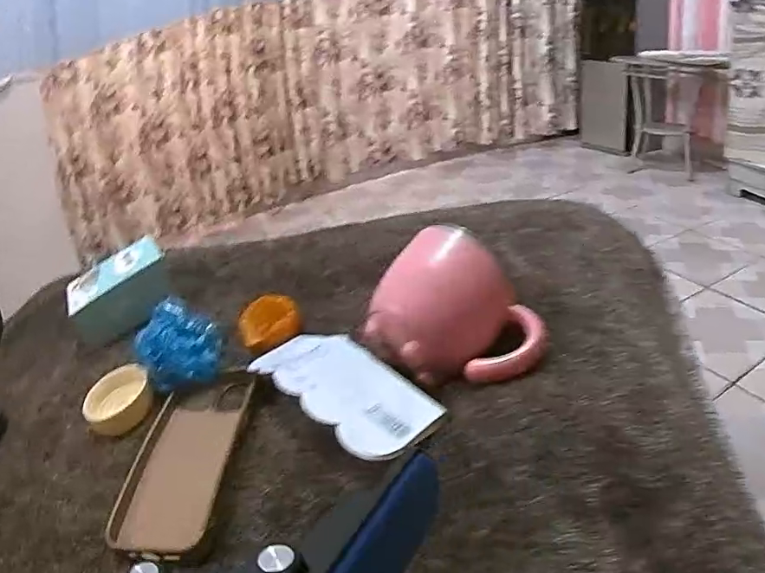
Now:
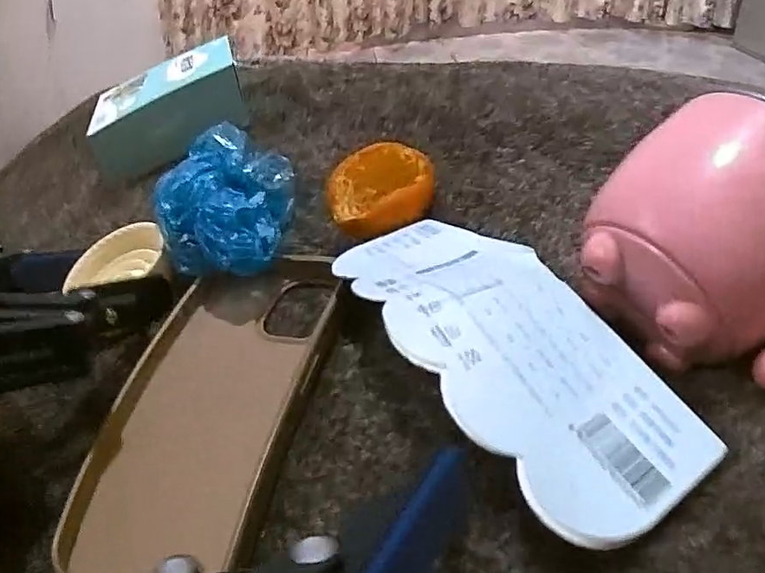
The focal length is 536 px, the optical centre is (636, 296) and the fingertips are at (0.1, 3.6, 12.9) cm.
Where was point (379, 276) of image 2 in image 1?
[271, 364]
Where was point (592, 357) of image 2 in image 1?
[373, 379]
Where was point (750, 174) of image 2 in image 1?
[439, 269]
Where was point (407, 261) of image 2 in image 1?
[286, 356]
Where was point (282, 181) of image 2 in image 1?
[212, 328]
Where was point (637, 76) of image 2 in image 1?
[429, 216]
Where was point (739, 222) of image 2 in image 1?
[435, 295]
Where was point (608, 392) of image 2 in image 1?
[381, 393]
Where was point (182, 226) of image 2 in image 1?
[158, 361]
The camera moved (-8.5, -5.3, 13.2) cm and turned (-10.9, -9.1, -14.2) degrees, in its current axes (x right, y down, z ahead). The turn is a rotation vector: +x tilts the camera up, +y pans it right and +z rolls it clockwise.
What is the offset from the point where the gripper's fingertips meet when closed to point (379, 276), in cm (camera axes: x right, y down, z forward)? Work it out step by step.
In image 1: (271, 364)
Lens distortion: large, but it mostly cancels out here
With the camera's turn undone = (271, 364) rotated by (10.9, 9.1, 14.2) degrees = (388, 187)
Parallax in y = 187 - 276 = -89 px
Pixels from centre = 187 - 296 = -109 px
Depth = (focal length * move down - pixels from centre * move ahead) / parallax = (536 * (-5.3) - (-109) * 13.2) / (-89) = (-2840.8 - (-1438.8)) / (-89) = -1402 / (-89) = 15.8 cm
Right of the camera ≈ -8.3 cm
Down from the camera ≈ -0.7 cm
Offset = (right, down, depth) - fingertips = (-8.3, -0.7, 15.8) - (0.1, 3.6, 12.9) = (-8.4, -4.3, 2.9) cm
If I closed now, would that point be between the fingertips? no
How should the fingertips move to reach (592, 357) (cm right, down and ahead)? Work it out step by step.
In image 1: (373, 379)
Lens distortion: large, but it mostly cancels out here
With the camera's turn undone = (373, 379) rotated by (10.9, 9.1, 14.2) degrees = (472, 223)
Parallax in y = 223 - 357 = -134 px
Pixels from centre = 223 - 296 = -73 px
Depth = (focal length * move down - pixels from centre * move ahead) / parallax = (536 * (-5.3) - (-73) * 13.2) / (-134) = (-2840.8 - (-963.6)) / (-134) = -1877.2 / (-134) = 14.0 cm
Right of the camera = (x - centre x) * depth / focal length = (592 - 636) * 14.0 / 536 = -1.1 cm
Down from the camera = (y - centre y) * depth / focal length = (357 - 296) * 14.0 / 536 = 1.6 cm
Offset = (right, down, depth) - fingertips = (-1.1, 1.6, 14.0) - (0.1, 3.6, 12.9) = (-1.2, -2.0, 1.1) cm
If I closed now, would that point be between the fingertips? no
